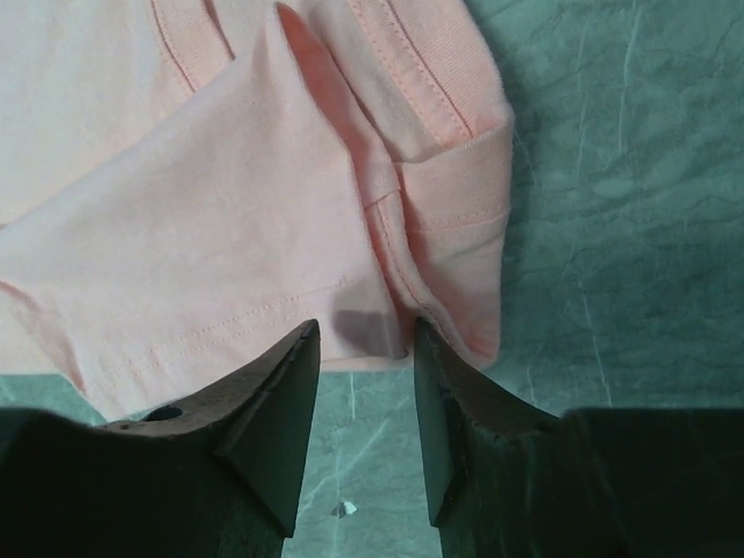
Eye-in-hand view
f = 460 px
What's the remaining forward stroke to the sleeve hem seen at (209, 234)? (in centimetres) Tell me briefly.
Approx. 4.2 cm.
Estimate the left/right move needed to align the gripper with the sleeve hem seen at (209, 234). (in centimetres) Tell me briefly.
About 6.0 cm left.
